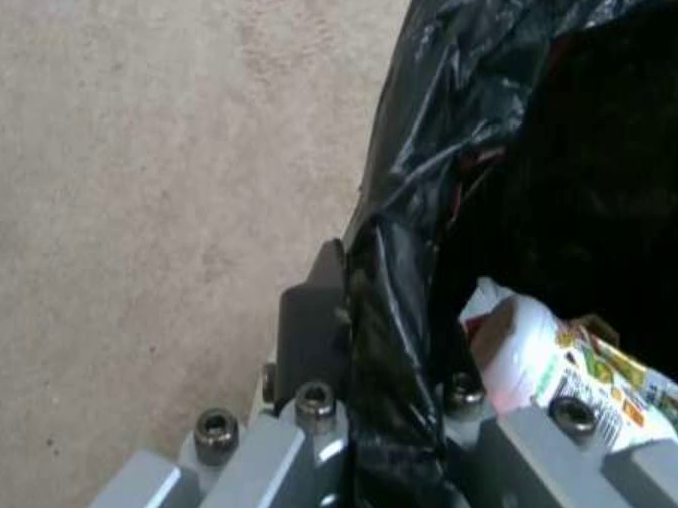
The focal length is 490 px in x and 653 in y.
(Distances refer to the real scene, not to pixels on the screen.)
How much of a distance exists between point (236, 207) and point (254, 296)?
61 millimetres

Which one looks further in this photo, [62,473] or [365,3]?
[365,3]

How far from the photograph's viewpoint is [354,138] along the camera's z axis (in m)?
0.466

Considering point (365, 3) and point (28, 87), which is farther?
point (365, 3)

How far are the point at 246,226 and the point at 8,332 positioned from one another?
0.657 ft

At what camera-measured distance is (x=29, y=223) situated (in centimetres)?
37.8

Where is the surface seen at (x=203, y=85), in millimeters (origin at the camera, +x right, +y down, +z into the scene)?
(-130, -120, 458)

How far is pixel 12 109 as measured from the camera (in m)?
0.414

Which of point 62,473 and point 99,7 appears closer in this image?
point 62,473

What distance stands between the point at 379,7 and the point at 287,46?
111 mm

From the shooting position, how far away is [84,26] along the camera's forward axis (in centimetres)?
46.2

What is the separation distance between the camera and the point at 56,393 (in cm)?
36.1

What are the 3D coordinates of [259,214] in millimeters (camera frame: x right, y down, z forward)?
(-71, -26, 426)

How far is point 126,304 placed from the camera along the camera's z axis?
1.261ft

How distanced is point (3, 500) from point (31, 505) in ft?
0.068

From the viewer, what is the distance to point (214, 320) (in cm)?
40.3

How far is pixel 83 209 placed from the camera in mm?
391

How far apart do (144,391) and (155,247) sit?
9.0 centimetres

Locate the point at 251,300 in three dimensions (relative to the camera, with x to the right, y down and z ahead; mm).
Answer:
(-76, 30, 416)

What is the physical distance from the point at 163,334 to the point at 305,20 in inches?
11.14

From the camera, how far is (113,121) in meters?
0.427
